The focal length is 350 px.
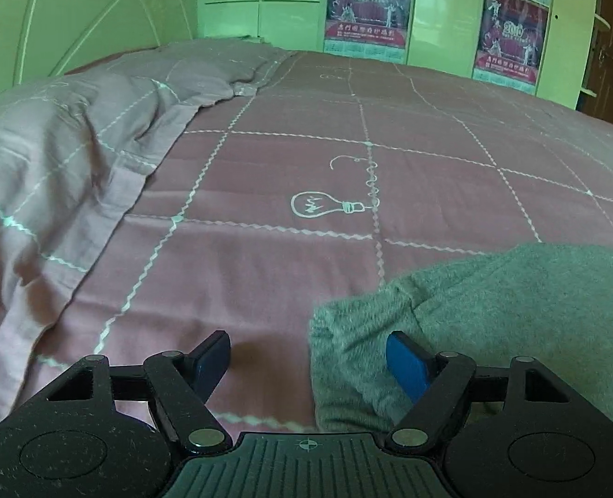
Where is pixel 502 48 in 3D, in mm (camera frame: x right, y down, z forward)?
(976, -1009, 1330)

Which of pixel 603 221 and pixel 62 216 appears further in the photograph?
pixel 603 221

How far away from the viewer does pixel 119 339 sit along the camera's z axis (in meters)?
0.159

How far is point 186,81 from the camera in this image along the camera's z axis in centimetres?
44.5

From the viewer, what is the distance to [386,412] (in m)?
0.126

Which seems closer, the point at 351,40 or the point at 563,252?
the point at 563,252

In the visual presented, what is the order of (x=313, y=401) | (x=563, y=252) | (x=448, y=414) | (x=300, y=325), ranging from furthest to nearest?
(x=563, y=252)
(x=300, y=325)
(x=313, y=401)
(x=448, y=414)

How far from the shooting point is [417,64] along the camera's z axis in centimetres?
144.5

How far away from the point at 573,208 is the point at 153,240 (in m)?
0.410

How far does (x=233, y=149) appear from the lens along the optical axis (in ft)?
1.080

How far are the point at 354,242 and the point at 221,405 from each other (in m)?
0.140

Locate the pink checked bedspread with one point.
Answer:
[355, 175]

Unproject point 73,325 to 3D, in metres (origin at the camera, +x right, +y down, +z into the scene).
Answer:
(-0.131, 0.042, 0.161)

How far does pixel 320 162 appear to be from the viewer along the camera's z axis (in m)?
0.318

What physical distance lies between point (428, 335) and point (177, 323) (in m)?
0.127

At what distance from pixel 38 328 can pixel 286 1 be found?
5.361ft

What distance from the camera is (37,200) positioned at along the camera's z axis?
20.5 cm

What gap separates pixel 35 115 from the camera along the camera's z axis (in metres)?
0.251
